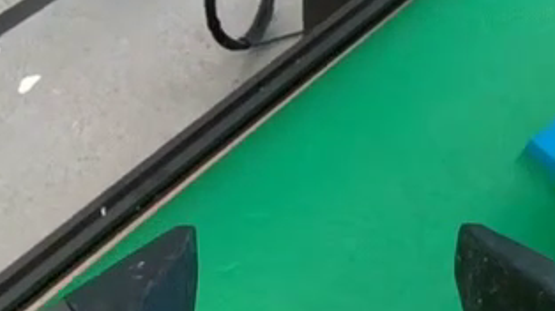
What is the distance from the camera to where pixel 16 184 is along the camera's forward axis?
52.49 inches

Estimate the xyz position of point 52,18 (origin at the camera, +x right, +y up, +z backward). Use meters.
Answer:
(-0.624, 0.379, -1.578)

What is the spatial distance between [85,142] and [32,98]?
0.210 m

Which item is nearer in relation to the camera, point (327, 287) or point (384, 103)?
point (327, 287)

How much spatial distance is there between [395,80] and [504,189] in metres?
0.104

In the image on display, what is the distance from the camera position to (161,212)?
0.358 m

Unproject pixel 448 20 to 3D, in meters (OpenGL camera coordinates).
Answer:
(0.125, 0.099, -0.420)

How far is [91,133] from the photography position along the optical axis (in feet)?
4.558

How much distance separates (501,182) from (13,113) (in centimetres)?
135.0

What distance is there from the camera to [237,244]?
345mm

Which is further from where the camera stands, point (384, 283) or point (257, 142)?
point (257, 142)

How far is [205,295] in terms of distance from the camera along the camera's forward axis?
331 mm

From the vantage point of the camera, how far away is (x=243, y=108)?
1.239ft

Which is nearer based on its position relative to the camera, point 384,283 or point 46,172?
point 384,283

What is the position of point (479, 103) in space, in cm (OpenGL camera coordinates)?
(13.6, 3.5, -38.5)

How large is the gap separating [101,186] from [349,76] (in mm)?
1031

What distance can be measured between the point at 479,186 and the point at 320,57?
0.135 m

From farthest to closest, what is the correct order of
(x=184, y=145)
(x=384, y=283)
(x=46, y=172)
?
(x=46, y=172) > (x=184, y=145) > (x=384, y=283)

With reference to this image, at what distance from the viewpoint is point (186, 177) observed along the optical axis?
14.37 inches

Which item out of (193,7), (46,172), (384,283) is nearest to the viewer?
(384,283)

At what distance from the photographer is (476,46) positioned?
40.7 centimetres

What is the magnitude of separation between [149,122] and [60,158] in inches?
8.83

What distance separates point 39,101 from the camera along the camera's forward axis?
144.7 cm
